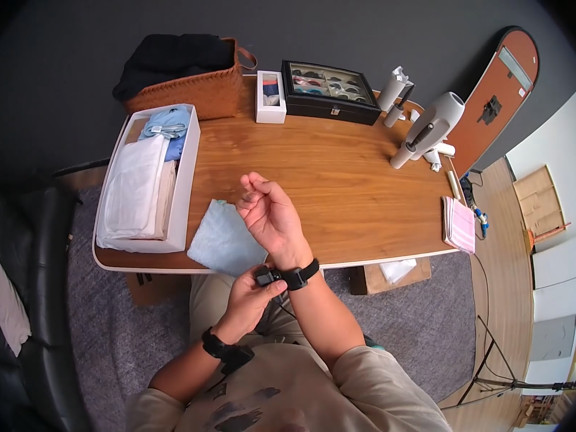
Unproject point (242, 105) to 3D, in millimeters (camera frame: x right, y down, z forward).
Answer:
(-154, -386, 689)

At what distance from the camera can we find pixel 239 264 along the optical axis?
0.488 metres

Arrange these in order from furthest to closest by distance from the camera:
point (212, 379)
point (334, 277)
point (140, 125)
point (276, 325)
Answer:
point (334, 277)
point (276, 325)
point (140, 125)
point (212, 379)

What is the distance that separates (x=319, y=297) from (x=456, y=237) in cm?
61.3

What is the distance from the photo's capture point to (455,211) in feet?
2.142

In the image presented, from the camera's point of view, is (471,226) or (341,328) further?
(471,226)

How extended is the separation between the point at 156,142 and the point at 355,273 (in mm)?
1144

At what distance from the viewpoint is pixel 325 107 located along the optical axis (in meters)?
0.665

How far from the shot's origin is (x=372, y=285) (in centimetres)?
107.5

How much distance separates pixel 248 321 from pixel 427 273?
4.175ft

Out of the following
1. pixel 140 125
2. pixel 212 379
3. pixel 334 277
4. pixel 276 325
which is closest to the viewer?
pixel 212 379

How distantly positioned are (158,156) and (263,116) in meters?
0.346

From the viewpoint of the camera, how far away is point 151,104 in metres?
0.494

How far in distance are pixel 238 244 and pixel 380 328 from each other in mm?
1225

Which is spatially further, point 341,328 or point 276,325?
point 276,325

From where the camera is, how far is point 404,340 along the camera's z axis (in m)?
1.235

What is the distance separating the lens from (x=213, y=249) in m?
0.486

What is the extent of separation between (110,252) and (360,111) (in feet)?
2.963

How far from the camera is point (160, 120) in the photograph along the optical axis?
1.536 feet

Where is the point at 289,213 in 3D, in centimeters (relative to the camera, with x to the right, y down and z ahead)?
(0.3, -0.4, 35.0)

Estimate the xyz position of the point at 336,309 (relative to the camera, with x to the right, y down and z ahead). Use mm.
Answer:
(86, 162, 355)

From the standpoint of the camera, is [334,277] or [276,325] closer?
[276,325]

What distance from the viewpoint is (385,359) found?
326 mm
